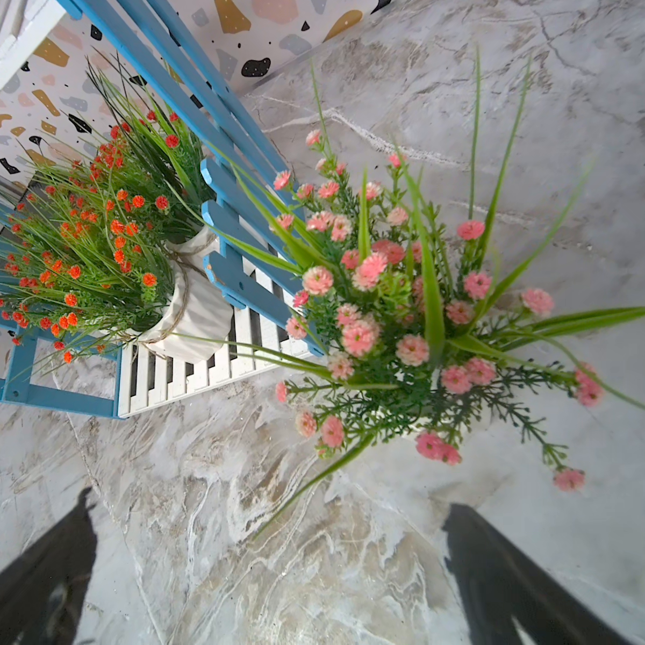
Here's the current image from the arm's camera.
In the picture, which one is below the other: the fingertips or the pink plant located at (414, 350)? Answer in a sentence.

In the picture, the fingertips are below the pink plant located at (414, 350).

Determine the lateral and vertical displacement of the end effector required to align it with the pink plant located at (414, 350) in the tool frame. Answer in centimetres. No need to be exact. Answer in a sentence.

The in-plane displacement from the gripper axis to the pink plant located at (414, 350) amounts to 5 cm right and 2 cm up.

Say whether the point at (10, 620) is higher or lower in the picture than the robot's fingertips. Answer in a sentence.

In the picture, the point at (10, 620) appears lower than the robot's fingertips.

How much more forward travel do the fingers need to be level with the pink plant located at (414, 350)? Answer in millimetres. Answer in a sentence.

Along the tool axis, the pink plant located at (414, 350) sits beyond the tool tip by 50 mm.

